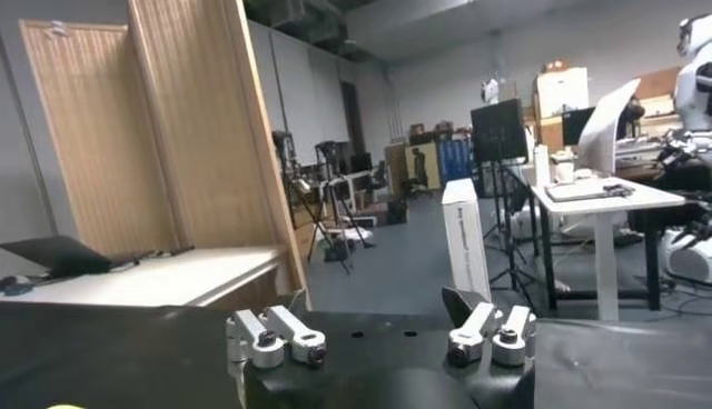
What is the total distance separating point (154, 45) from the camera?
173.4 centimetres

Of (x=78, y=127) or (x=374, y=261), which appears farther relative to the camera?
(x=374, y=261)

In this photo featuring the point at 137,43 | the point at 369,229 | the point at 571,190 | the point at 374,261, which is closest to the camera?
the point at 571,190

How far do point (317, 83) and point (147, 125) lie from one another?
5271 mm

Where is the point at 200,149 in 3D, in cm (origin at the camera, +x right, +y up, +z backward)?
(-77.0, 30.4, -178.9)

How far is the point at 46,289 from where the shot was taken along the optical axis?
54.28 inches

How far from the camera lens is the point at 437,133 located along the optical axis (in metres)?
7.66

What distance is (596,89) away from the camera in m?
6.83

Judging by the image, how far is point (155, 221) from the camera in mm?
2324

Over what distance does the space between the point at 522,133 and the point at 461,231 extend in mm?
1082

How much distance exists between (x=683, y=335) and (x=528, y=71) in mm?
7783

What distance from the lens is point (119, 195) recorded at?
219.6 cm

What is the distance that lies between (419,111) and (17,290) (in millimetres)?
7192

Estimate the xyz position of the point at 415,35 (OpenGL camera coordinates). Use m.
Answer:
(1.099, 3.369, -6.964)

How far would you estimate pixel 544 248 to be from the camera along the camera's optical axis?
2.14 m

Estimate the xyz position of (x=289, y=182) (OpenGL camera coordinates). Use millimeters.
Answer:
(-779, 328, -4195)

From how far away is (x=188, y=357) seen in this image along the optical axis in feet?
2.13

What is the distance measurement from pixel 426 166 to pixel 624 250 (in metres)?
4.83

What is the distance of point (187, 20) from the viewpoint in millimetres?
1681

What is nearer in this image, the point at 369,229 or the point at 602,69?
the point at 369,229

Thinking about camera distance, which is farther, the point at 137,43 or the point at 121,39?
the point at 121,39

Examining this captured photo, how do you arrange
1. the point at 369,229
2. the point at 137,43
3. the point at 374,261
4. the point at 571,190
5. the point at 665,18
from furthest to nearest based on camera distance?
the point at 665,18
the point at 369,229
the point at 374,261
the point at 137,43
the point at 571,190

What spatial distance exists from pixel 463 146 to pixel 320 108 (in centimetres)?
295.1
